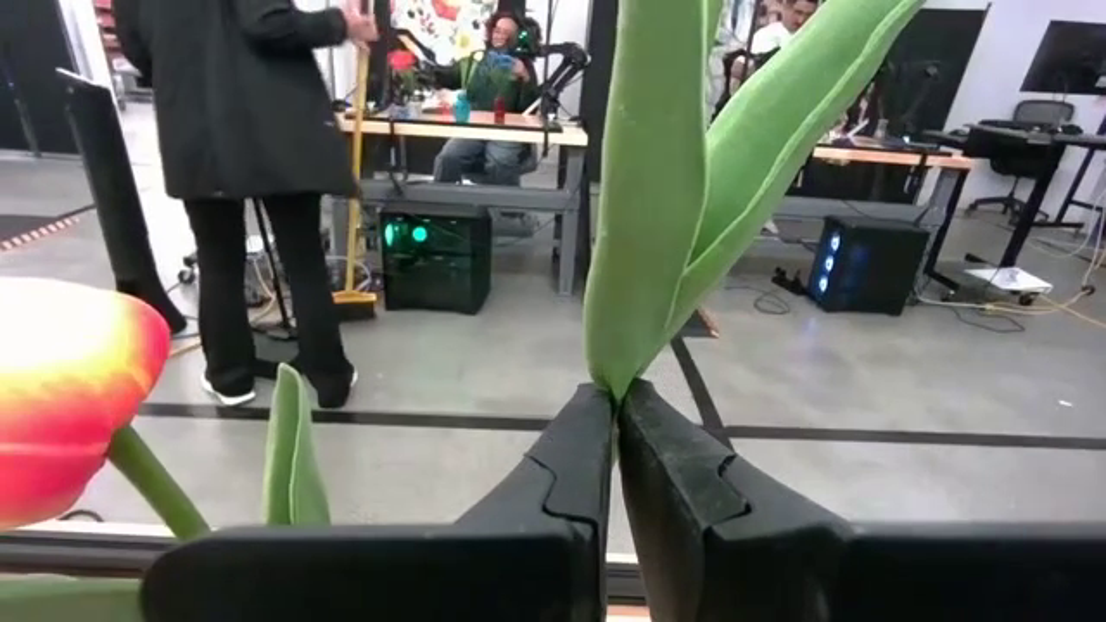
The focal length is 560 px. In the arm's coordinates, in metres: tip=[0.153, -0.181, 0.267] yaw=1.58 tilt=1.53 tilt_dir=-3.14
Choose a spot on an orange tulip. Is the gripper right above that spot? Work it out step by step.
Orange tulip: at (82, 334)
Where the gripper would land: (615, 408)
Error right in the picture: about -0.073 m
Error up in the picture: about -0.029 m (measured parallel to the ground, though from here the point appears above the landing spot)
Picture right, in the arm's axes = (cos(yaw), sin(yaw)) = (cos(1.58), sin(1.58)) = (-0.009, 1.000)
Picture up, in the arm's axes = (-sin(yaw), cos(yaw)) = (-1.000, -0.009)
Move = error right * picture right + error up * picture up = -0.073 * (-0.009, 1.000) + (-0.029) * (-1.000, -0.009) = (0.030, -0.073) m
Target = tip + move = (0.153, -0.181) + (0.030, -0.073) = (0.183, -0.254) m
Distance to move = sqrt(0.030^2 + (-0.073)^2) = 0.079 m
Lined up (within 0.02 m)? 0.079 >= 0.02, so no
